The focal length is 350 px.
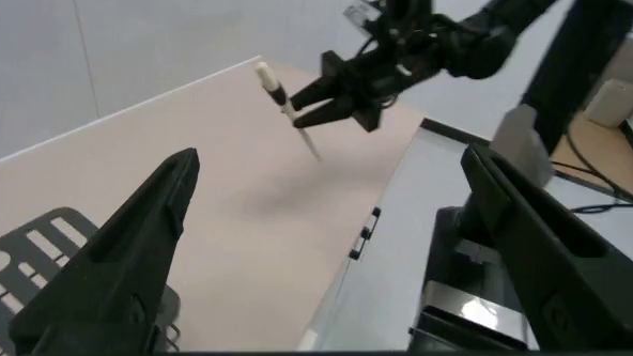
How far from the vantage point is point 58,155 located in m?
0.616

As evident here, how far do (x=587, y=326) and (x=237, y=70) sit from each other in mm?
1125

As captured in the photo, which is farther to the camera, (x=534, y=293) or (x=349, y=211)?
(x=349, y=211)

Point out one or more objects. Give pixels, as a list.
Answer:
- knife (288, 105)

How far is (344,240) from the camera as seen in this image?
1.881 feet

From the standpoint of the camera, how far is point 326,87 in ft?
1.536

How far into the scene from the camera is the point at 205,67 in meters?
0.977

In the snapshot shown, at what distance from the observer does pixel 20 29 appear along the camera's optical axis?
0.528m

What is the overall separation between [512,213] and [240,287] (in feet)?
1.380

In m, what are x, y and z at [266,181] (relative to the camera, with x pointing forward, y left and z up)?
(0.664, 0.097, -0.006)

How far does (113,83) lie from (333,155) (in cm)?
49.3

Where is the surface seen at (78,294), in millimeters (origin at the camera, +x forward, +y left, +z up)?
(68, 48, -23)

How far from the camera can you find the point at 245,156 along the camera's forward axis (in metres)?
0.718

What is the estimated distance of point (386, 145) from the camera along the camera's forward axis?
86.4cm

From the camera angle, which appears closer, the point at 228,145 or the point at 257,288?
the point at 257,288

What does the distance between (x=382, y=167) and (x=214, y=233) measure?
1.334 ft

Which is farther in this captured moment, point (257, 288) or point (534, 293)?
point (257, 288)

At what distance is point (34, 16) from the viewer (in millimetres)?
539
